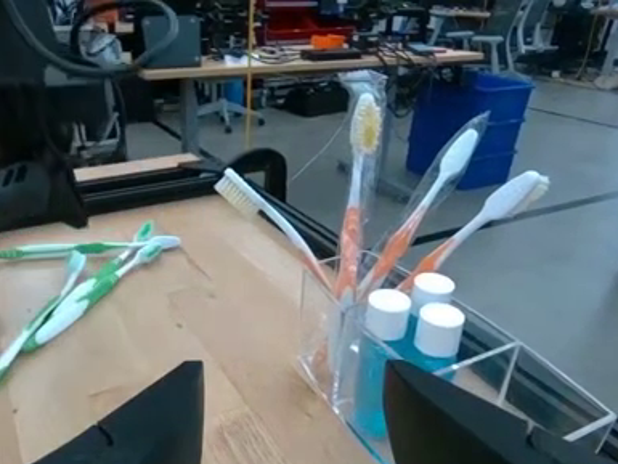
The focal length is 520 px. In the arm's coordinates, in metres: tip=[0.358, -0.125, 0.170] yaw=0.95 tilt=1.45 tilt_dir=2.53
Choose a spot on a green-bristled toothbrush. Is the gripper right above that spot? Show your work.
Green-bristled toothbrush: pixel (71, 310)
Spot straight below the gripper: below the picture
Gap right in the picture ≈ -0.159 m
Gap up in the picture ≈ 0.289 m
Picture right, in the arm's axes = (cos(yaw), sin(yaw)) = (cos(0.95), sin(0.95)) = (0.582, 0.813)
Picture up, in the arm's axes = (-sin(yaw), cos(yaw)) = (-0.813, 0.582)
Move = gap right × picture right + gap up × picture up = -0.159 × (0.582, 0.813) + 0.289 × (-0.813, 0.582) = (-0.327, 0.039) m
Target = tip + move = (0.358, -0.125) + (-0.327, 0.039) = (0.031, -0.086) m
Distance to move = √((-0.327)² + 0.039²) = 0.329 m
Lined up (within 0.02 m)? 0.329 ≥ 0.02, so no
